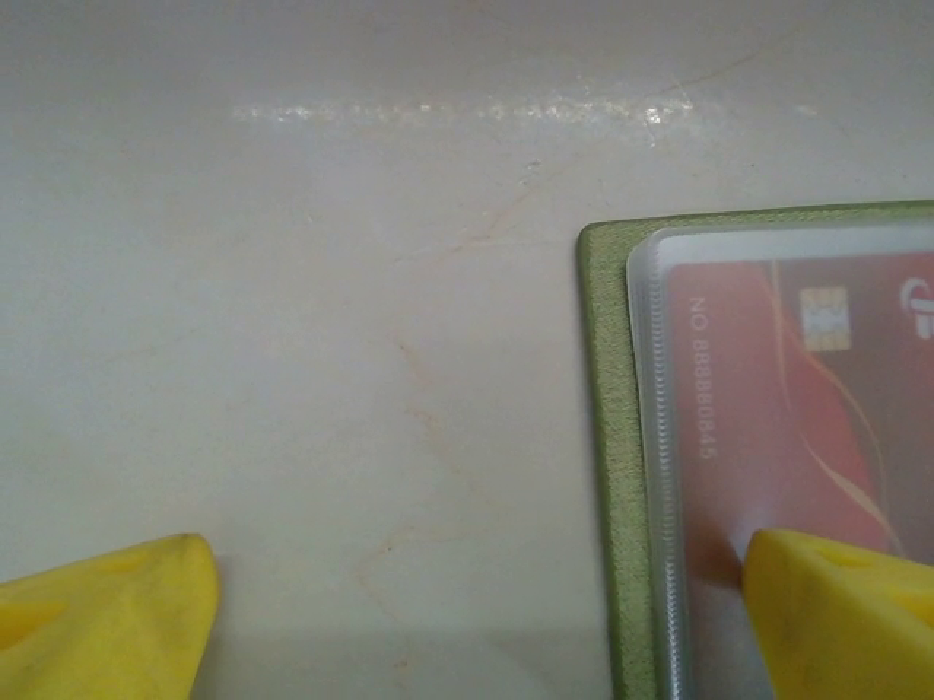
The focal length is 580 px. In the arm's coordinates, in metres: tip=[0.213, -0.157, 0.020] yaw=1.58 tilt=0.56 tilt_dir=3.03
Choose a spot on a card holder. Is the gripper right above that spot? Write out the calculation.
Card holder: at (599, 438)
Where the gripper would land: (473, 548)
Gap right in the picture ≈ 0.024 m
Gap up in the picture ≈ 0.020 m
Picture right, in the arm's axes = (cos(yaw), sin(yaw)) = (cos(1.58), sin(1.58)) = (-0.009, 1.000)
Picture up, in the arm's axes = (-sin(yaw), cos(yaw)) = (-1.000, -0.009)
Move = gap right × picture right + gap up × picture up = 0.024 × (-0.009, 1.000) + 0.020 × (-1.000, -0.009) = (-0.020, 0.024) m
Target = tip + move = (0.213, -0.157) + (-0.020, 0.024) = (0.193, -0.133) m
Length of the move = √((-0.020)² + 0.024²) = 0.031 m
Lined up (within 0.02 m)? 0.031 ≥ 0.02, so no
